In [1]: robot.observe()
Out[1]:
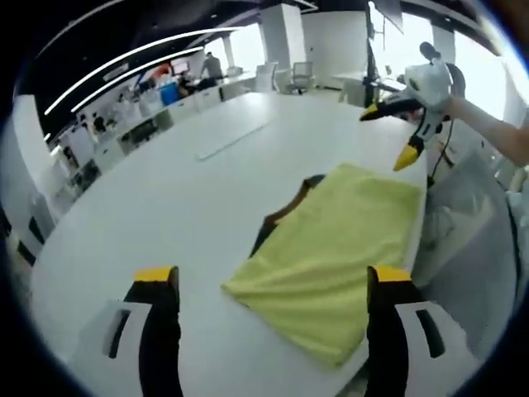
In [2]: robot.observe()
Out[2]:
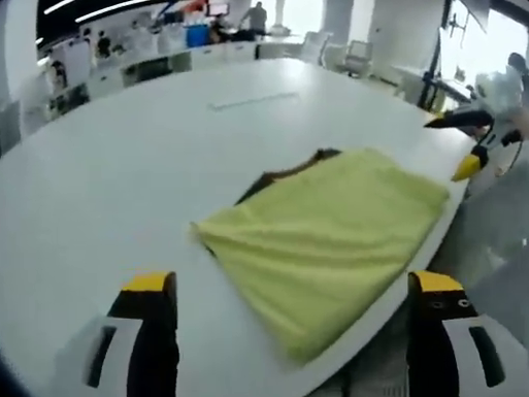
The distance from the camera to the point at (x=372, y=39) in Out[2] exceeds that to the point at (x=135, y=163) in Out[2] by 324.9 centimeters.
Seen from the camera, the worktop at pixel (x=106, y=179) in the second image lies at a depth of 33.6 centimeters.
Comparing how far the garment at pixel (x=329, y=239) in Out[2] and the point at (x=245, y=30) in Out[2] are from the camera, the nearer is the garment at pixel (x=329, y=239) in Out[2].
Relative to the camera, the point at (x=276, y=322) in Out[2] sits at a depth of 18.5 centimeters.
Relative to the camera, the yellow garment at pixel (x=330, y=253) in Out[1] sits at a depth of 24.1 centimeters.
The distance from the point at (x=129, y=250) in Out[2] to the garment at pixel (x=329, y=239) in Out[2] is 25.4 centimeters.
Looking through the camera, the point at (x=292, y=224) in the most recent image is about 27.1 centimeters away.
